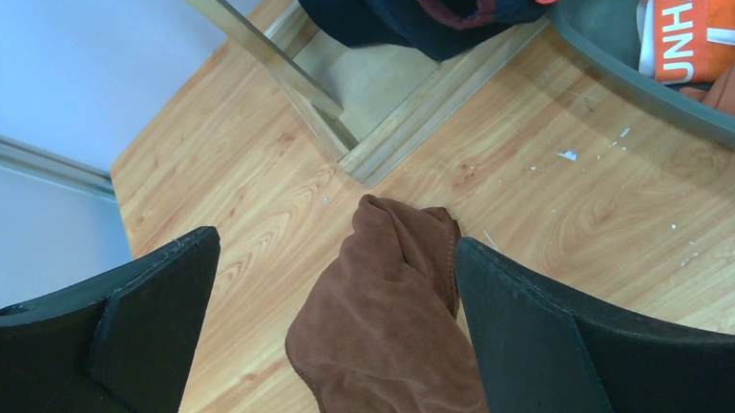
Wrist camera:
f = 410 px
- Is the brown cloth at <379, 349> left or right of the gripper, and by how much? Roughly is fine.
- Right: 3 cm.
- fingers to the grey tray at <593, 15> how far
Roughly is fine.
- 34 cm.
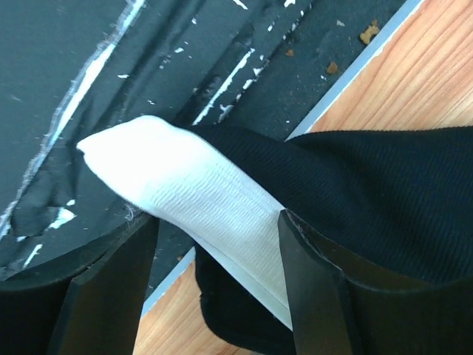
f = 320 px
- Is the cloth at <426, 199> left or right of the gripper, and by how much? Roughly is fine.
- Right: 9 cm.
